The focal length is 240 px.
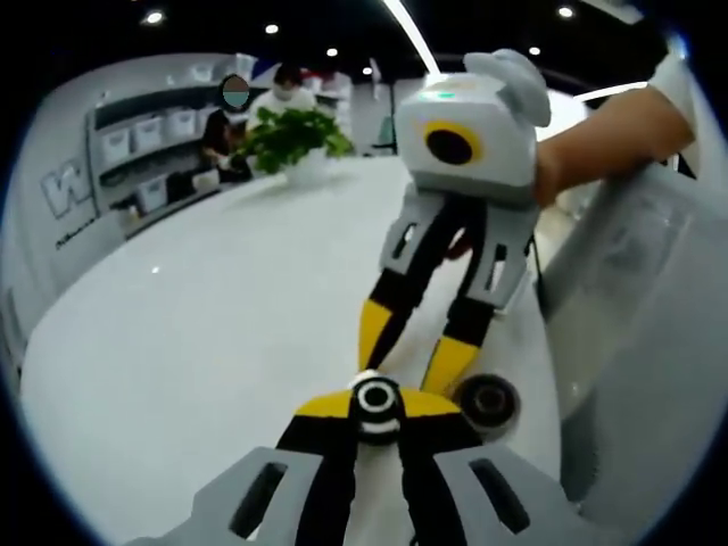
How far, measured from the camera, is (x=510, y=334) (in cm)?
17.7

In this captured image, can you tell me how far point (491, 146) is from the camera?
0.285 feet

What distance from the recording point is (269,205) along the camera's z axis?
23.63 inches

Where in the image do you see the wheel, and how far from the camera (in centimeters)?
(374, 405), 12.0 centimeters

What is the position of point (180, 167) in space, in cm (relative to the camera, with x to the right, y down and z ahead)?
(-193.6, -113.6, 169.2)

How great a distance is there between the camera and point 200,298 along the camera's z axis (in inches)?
9.71

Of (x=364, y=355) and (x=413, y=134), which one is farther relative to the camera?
(x=364, y=355)

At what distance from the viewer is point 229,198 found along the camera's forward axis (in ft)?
2.68

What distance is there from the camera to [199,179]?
5.654ft

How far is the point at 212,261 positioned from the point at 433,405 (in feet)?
1.27

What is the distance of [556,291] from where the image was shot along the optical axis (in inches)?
8.02

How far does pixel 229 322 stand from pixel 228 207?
62.8cm

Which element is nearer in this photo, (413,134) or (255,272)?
(413,134)

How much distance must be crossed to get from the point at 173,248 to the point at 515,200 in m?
0.62

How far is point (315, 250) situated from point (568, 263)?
0.32 m

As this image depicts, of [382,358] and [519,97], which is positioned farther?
[382,358]

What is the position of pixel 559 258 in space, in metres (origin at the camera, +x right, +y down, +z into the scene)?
(0.221, -0.024, 0.220)

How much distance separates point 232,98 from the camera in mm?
1581
